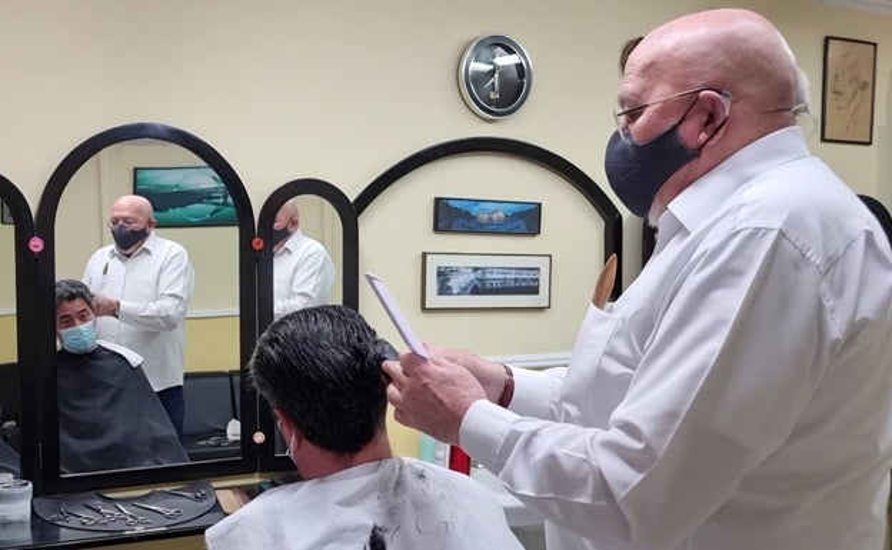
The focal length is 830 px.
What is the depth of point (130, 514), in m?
2.113
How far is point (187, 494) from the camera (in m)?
2.293
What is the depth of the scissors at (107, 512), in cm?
213.9
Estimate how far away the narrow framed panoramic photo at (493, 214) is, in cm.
270.9
